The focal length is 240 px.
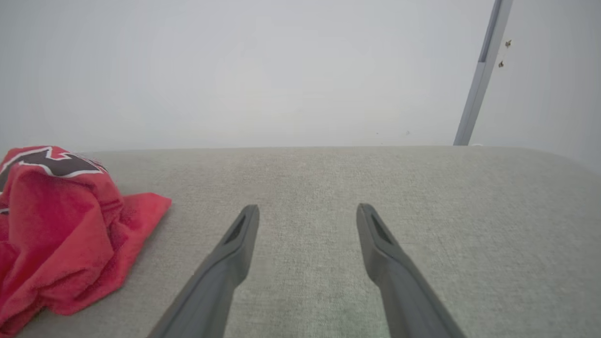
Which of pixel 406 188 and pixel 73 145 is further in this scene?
pixel 73 145

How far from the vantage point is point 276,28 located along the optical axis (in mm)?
421

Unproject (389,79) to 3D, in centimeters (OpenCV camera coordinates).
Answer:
(17.1, -17.1, 45.6)

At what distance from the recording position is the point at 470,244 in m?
0.189

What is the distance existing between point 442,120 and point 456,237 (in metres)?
0.373

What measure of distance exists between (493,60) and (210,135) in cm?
61.4

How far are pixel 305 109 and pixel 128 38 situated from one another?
1.188 ft

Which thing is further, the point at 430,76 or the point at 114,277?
the point at 430,76

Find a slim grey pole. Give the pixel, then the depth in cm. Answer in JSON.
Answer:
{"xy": [482, 73], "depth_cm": 48.0}

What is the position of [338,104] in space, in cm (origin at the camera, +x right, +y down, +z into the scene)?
(7.7, -13.0, 48.9)

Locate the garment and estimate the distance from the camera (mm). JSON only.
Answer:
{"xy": [55, 248], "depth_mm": 149}

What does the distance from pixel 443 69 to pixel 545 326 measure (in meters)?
0.431

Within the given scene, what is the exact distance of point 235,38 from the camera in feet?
1.421

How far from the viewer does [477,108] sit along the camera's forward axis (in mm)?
517

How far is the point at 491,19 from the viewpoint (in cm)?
43.3

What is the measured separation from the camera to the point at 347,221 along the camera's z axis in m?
0.217

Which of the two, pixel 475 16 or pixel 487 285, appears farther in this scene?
pixel 475 16

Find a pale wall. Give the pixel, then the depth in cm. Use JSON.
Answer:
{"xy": [283, 69], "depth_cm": 45.9}

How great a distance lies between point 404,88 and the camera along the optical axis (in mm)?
463

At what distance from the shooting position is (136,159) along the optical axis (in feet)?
1.191
